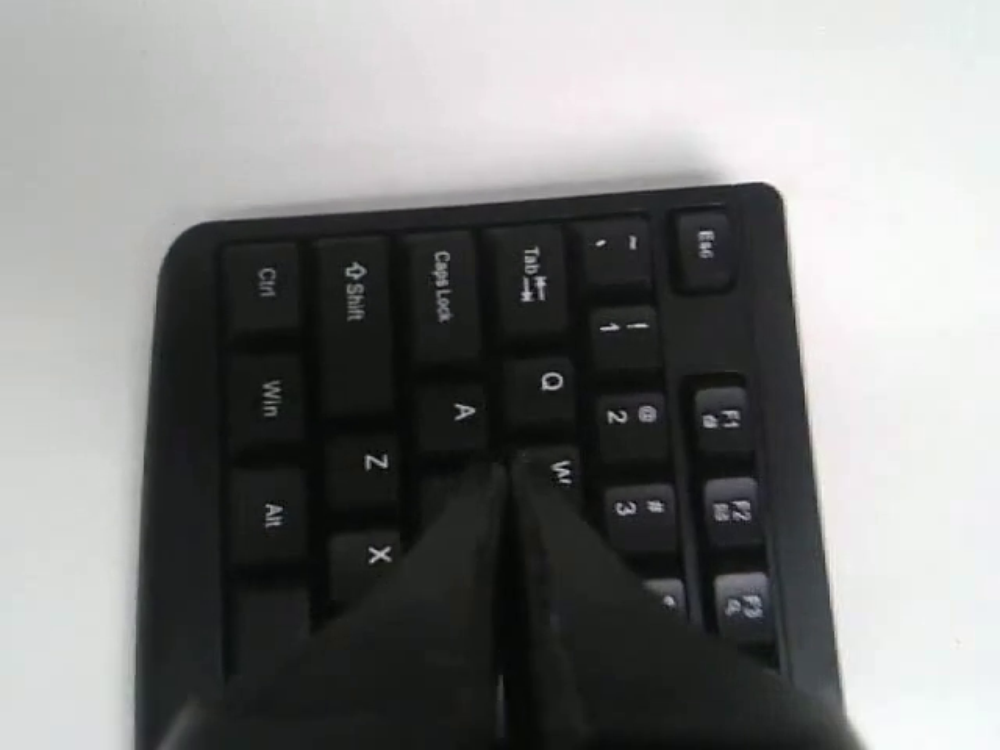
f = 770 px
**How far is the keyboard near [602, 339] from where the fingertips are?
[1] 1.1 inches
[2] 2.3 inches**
[2]

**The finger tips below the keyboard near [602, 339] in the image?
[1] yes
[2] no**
[1]

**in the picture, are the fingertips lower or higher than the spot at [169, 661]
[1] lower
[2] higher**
[2]

